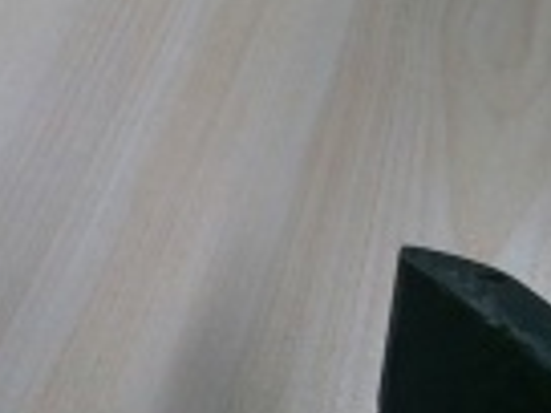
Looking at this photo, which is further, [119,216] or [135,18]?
[135,18]

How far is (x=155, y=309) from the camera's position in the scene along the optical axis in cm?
16.3

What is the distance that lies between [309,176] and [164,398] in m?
0.057

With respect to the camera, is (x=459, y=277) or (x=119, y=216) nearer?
(x=459, y=277)

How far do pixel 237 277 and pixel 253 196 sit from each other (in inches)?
0.75

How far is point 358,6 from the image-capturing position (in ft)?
0.706

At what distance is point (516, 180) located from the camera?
0.640 ft

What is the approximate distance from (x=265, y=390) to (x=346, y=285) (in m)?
0.027

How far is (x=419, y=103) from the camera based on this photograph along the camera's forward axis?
0.662 feet

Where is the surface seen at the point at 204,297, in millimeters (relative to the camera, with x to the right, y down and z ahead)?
(-14, 17, 167)

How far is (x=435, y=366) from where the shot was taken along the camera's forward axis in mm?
96

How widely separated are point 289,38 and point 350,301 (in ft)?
0.216

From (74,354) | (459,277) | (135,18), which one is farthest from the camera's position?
(135,18)

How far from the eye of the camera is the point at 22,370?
15.1 centimetres

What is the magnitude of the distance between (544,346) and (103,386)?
0.294ft

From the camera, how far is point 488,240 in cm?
18.6

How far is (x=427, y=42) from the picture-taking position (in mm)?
212

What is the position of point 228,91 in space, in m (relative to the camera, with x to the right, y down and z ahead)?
(-0.011, -0.025, 0.195)

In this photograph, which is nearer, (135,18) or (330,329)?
(330,329)

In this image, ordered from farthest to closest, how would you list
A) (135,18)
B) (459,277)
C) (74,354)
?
1. (135,18)
2. (74,354)
3. (459,277)

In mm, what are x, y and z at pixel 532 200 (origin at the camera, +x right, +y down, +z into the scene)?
(50, -1, 193)

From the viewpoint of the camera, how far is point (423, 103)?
0.202 m
